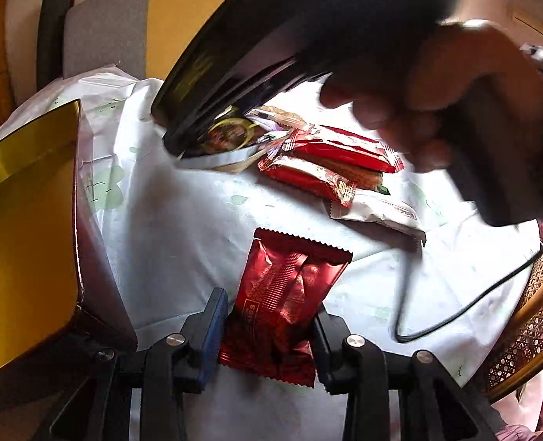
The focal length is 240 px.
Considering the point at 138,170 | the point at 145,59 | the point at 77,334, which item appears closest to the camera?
the point at 77,334

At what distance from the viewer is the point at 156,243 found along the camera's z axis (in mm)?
140

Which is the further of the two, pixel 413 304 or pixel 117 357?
pixel 413 304

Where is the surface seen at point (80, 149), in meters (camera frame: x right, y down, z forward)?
(-0.129, -0.051, 0.119)

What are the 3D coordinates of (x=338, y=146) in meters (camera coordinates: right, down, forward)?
(0.059, -0.065, 0.199)

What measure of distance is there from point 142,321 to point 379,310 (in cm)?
14.0

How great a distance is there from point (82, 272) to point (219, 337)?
6.1cm

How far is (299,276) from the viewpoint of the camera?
0.109m

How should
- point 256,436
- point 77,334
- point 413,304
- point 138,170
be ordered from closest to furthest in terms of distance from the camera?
point 77,334, point 256,436, point 413,304, point 138,170

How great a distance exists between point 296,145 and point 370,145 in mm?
79

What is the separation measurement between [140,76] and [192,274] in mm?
934

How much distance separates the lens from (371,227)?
0.181m

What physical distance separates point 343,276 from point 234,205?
90 millimetres

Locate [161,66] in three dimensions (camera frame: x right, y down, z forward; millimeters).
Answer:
(-413, -598, 711)

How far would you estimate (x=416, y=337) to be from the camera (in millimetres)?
122

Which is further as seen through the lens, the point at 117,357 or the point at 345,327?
the point at 345,327

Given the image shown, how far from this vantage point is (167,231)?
147 mm

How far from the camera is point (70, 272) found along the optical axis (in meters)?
0.111

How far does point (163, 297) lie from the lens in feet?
0.385

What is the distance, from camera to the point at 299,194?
192 millimetres

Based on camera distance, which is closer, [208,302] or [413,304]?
[208,302]

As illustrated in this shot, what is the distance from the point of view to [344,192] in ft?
0.610

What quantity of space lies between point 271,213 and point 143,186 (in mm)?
106
